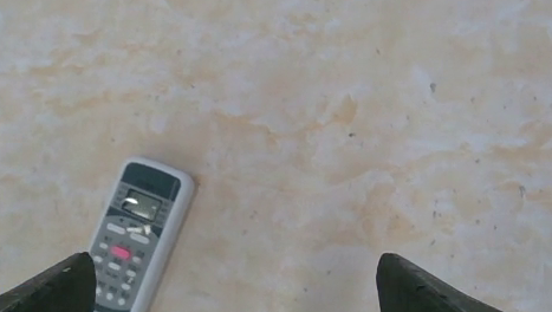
Depth to the surface at (x=401, y=197), please.
(A) 3.0 inches
(B) 12.8 inches
(C) 6.2 inches

(B)

For this image, determine the depth of the surface at (x=350, y=91).
(A) 13.8 inches
(B) 24.1 inches

(A)

Is the surface at (x=202, y=47) nearer the camera than the surface at (x=119, y=291) is?
(A) No
(B) Yes

(A)

What's the camera's distance to the surface at (x=341, y=97)?
(A) 24.1 inches
(B) 13.8 inches

(B)

Is the camera more than 6.2 inches away from the surface at (x=97, y=117)?
(A) Yes
(B) No

(A)

In this picture, how far from the camera is the surface at (x=494, y=166)?
(A) 6.8 inches
(B) 12.6 inches

(B)

